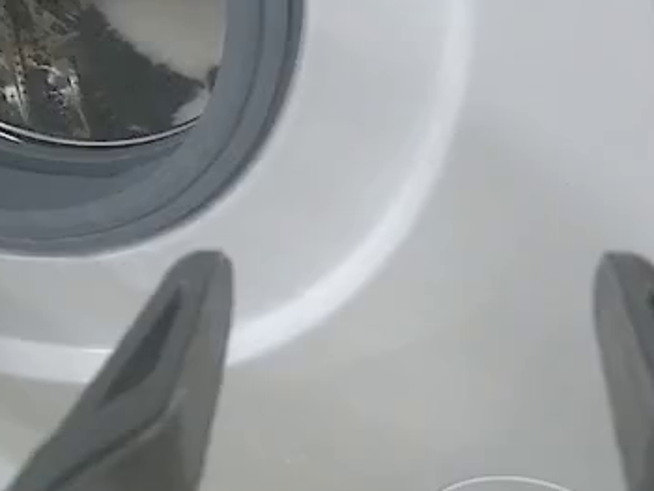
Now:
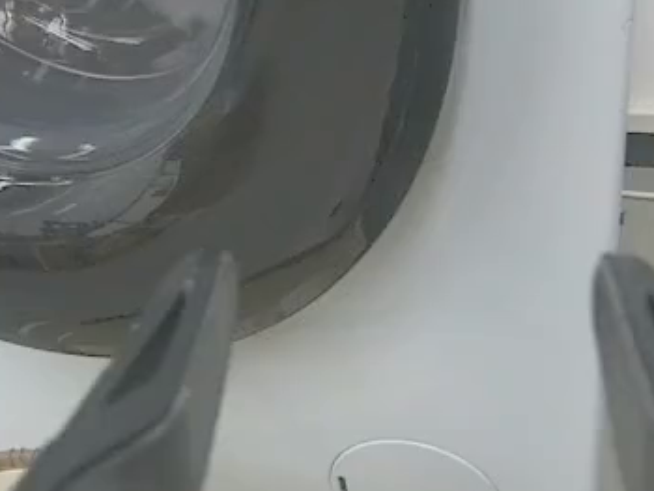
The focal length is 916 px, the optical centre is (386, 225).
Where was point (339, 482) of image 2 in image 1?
out of view
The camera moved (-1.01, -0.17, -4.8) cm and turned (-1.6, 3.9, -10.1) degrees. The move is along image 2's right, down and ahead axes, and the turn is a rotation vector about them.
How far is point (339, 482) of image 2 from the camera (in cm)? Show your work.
In image 1: out of view, so can't triangulate
Depth by eye: about 59.4 cm
